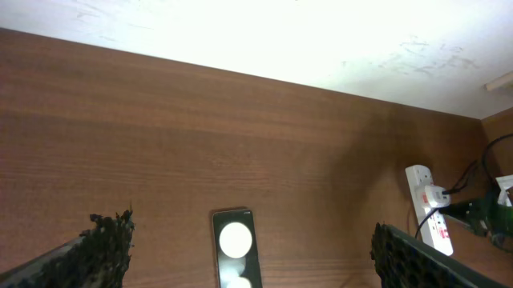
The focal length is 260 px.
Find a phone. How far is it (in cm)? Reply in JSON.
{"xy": [239, 275], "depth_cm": 41.8}
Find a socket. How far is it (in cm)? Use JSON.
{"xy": [434, 230], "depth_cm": 57.9}
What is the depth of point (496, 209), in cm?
50.3
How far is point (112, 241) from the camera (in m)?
0.084
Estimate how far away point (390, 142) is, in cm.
67.1
